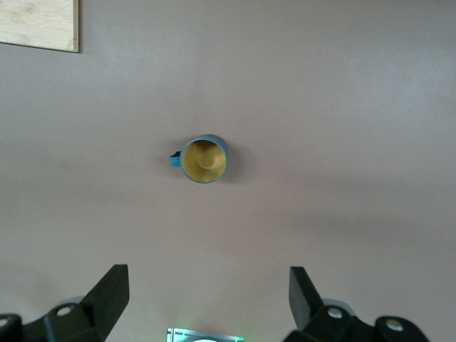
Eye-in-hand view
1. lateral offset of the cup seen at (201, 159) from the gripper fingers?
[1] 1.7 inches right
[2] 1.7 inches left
[2] 1.7 inches left
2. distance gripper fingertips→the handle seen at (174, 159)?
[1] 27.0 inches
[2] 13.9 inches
[2] 13.9 inches
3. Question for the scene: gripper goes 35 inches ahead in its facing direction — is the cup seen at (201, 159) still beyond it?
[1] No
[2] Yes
[1] No
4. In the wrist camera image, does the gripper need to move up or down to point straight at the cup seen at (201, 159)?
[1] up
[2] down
[1] up
